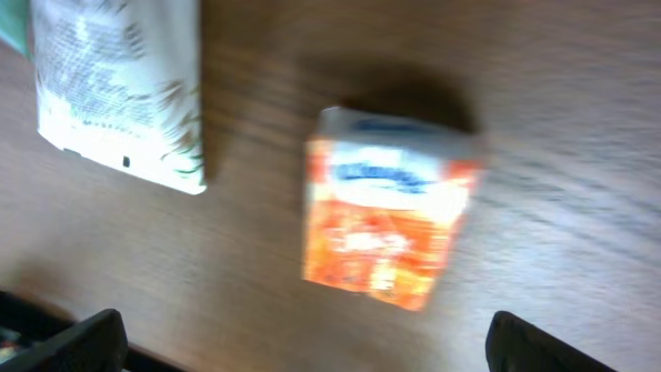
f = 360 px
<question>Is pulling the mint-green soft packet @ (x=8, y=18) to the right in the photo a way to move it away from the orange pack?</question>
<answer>no</answer>
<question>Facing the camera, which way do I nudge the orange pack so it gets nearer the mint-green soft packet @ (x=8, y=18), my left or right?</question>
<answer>right</answer>
